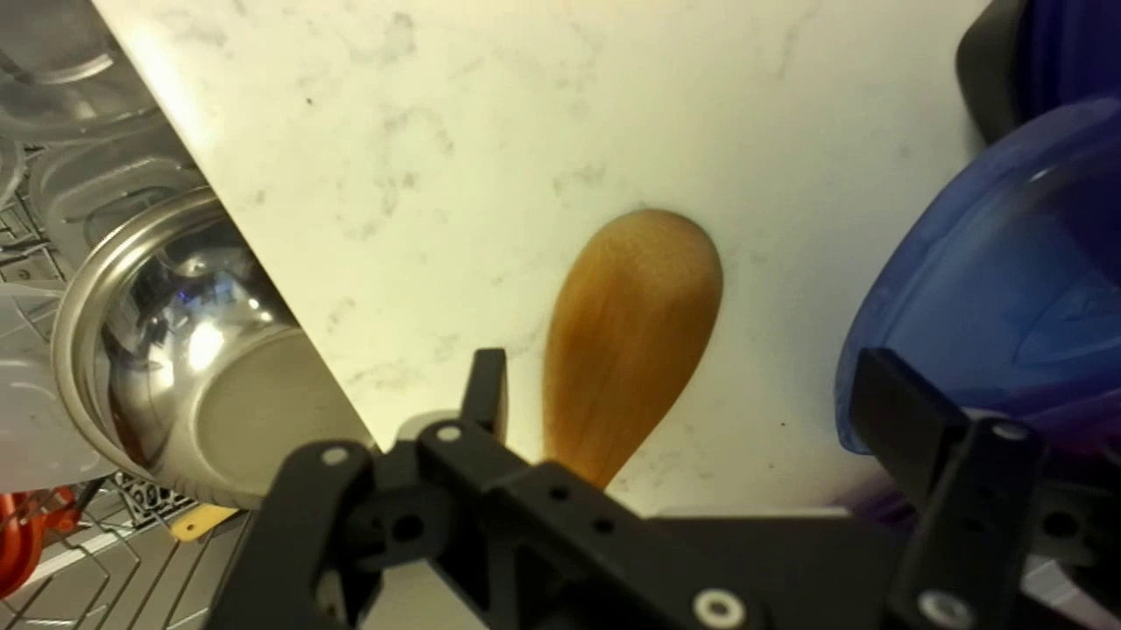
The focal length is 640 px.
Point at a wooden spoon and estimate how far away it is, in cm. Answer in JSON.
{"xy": [636, 307], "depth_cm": 21.6}
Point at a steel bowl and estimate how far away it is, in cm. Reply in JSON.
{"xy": [200, 390], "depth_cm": 41.9}
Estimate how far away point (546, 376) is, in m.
0.234
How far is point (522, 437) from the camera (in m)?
0.240
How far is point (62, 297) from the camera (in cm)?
43.9
